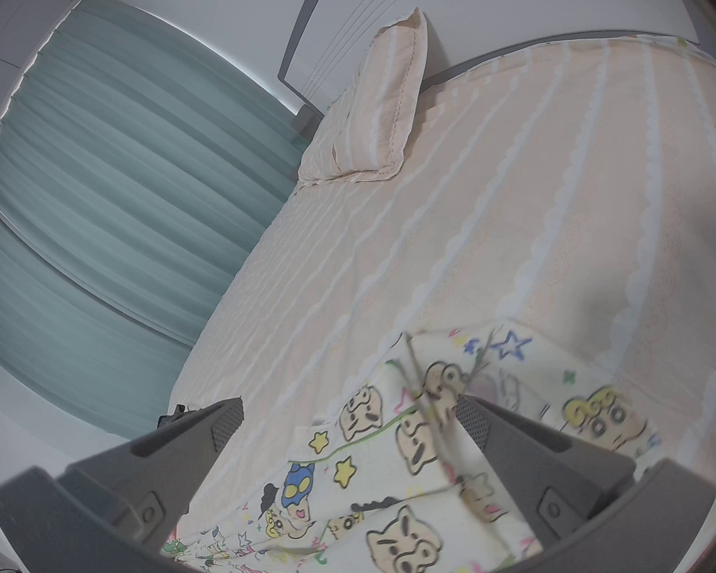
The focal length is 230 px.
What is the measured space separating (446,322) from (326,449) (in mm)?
165

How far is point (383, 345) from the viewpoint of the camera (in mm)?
216

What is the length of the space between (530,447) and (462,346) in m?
0.118

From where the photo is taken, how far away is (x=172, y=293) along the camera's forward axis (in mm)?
1258

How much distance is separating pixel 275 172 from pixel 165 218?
2.527ft

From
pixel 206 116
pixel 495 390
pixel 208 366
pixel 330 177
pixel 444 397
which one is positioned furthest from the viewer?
pixel 206 116

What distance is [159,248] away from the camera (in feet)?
3.716

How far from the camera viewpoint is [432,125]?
1.244ft

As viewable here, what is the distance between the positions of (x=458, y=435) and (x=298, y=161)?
5.425ft

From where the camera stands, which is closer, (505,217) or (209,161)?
(505,217)

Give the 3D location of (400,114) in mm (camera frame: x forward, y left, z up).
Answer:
(393, -90, 348)

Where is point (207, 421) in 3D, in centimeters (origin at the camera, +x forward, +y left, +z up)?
(6.1, 5.1, -4.6)

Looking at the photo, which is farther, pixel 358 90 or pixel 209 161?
pixel 209 161

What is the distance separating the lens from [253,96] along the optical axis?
1.088 m

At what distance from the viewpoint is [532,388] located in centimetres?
11.4

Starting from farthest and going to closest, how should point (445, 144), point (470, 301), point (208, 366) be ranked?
point (208, 366) > point (445, 144) > point (470, 301)

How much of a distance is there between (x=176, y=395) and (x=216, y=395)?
91.8 cm

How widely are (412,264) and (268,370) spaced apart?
0.937 ft

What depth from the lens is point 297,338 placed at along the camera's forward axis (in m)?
0.333

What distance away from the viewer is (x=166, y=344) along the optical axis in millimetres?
1344

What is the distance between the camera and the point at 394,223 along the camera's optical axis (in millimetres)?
305

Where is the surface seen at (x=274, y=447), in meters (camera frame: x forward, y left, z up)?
(0.243, 0.105, -0.208)

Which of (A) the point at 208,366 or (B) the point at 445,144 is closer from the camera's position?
(B) the point at 445,144
